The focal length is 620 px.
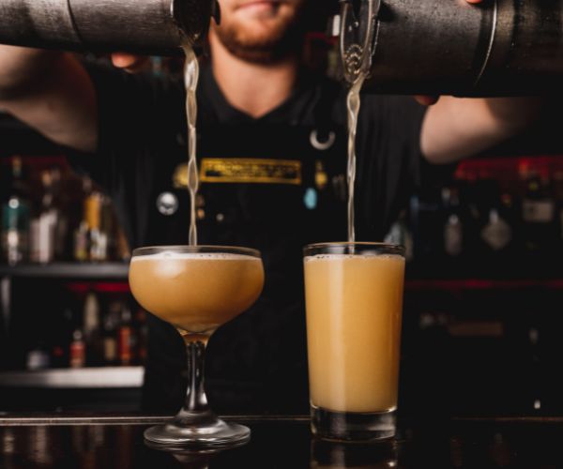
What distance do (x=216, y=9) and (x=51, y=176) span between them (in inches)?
94.2

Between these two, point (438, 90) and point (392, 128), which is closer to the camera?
point (438, 90)

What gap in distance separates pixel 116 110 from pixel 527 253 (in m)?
1.79

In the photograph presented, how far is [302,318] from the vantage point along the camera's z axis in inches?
69.1

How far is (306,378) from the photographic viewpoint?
5.66ft

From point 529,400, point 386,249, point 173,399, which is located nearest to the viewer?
point 386,249

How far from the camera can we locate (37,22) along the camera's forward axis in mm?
960

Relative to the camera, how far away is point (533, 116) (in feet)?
5.06

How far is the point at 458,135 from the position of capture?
1721mm

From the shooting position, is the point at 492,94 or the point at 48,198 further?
the point at 48,198

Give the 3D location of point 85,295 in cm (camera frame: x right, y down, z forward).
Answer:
(-100, 31, 317)

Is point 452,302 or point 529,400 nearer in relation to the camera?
point 529,400

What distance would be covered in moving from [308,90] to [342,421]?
135cm

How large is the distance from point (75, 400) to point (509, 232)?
2.07 m

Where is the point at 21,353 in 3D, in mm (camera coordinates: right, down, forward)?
(-1167, 532, 2785)

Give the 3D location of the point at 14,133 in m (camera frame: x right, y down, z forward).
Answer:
(-1.15, -0.44, 2.68)

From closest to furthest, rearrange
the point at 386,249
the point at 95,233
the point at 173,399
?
the point at 386,249, the point at 173,399, the point at 95,233

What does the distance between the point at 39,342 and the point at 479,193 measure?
7.18 feet

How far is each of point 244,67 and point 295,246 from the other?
61cm

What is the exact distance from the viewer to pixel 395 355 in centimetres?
91

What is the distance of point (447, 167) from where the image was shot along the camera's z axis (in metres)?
1.90

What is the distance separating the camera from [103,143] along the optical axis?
183 cm

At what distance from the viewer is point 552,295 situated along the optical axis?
114 inches
